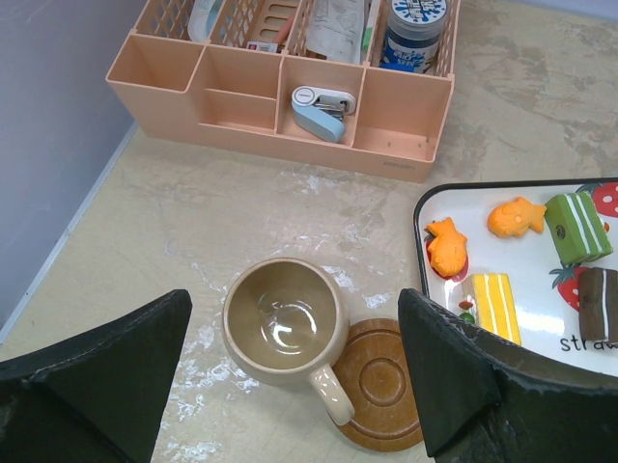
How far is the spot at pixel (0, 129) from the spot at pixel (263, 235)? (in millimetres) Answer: 262 mm
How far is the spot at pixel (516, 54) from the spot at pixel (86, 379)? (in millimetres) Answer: 561 mm
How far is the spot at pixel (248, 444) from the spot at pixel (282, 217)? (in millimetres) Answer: 213 mm
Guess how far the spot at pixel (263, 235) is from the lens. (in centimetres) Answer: 38.9 cm
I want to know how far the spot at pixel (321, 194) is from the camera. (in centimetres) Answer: 40.5 cm
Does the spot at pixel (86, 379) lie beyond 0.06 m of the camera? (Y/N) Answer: Y
